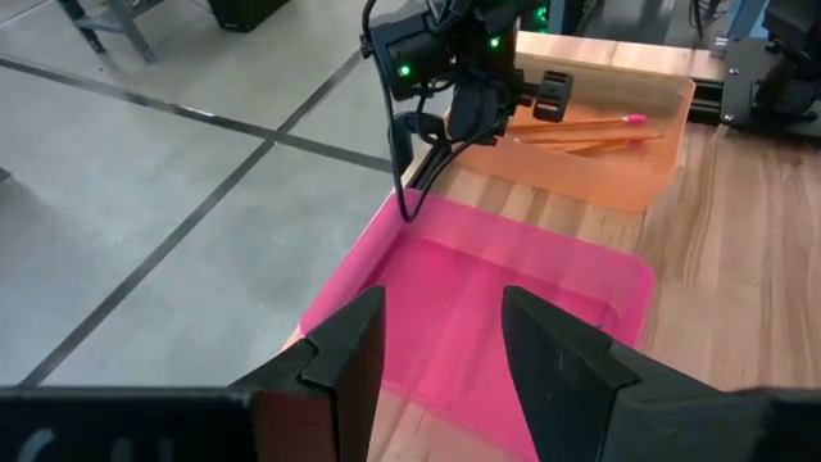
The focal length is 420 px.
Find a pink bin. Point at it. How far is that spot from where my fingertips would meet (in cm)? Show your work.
Where the fingertips would meet: at (451, 307), depth ≈ 11.0 cm
Pink bin: at (445, 261), depth ≈ 45.8 cm
Forward = object depth − fingertip depth = 45.8 − 11.0 = 34.8 cm
Right of the fingertips ≈ 2.6 cm
Down from the fingertips ≈ 1.0 cm
Straight-line distance = √(forward² + right² + down²) = √(34.8² + 2.6² + 1.0²) = 34.9 cm
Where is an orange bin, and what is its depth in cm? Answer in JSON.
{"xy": [613, 177], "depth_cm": 45.4}
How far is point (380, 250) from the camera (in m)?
0.458
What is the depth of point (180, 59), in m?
3.062
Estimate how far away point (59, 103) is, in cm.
288.2
